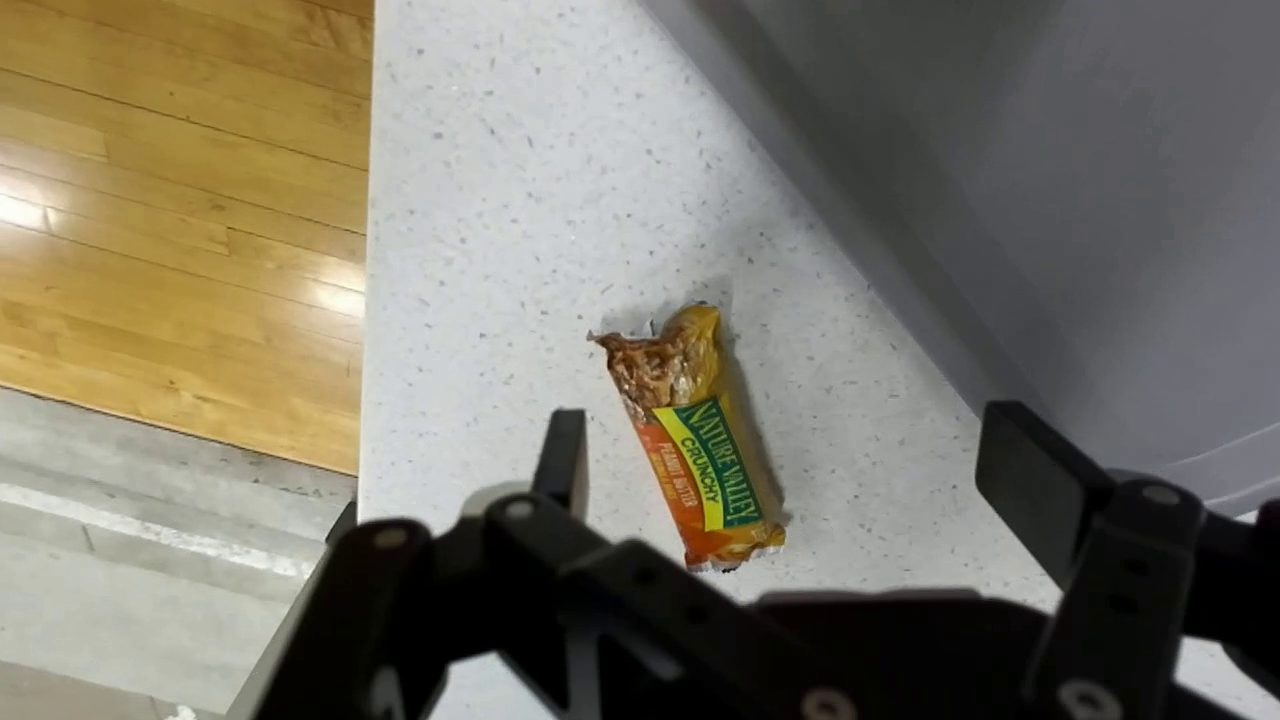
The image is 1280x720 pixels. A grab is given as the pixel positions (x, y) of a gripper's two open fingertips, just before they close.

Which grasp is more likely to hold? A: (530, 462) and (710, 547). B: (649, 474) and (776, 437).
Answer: B

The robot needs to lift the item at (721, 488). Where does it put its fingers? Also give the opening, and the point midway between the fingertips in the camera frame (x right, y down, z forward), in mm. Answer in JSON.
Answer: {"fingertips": [[633, 448], [776, 418]], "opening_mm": 60, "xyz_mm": [22, 33, 293]}

